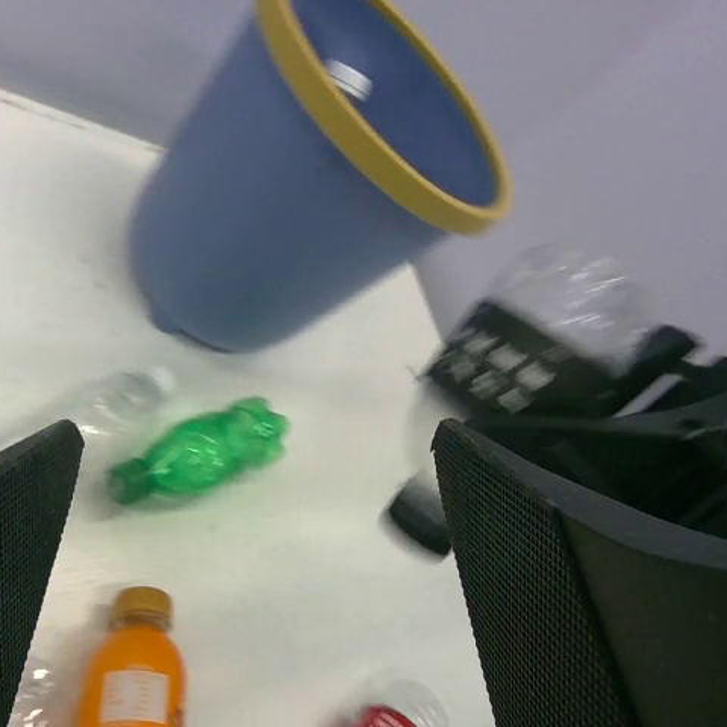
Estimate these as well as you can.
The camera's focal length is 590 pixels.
Question: Splitting the photo down the middle, which half would be wrong to throw away if the tan cap @ (143,599) is needed, right or left?
[A] left
[B] right
Answer: A

Question: With pixel x growing to the right, is the gripper's x-coordinate smaller or larger than the tan cap @ (143,599)'s in the camera image?
[A] larger
[B] smaller
Answer: A

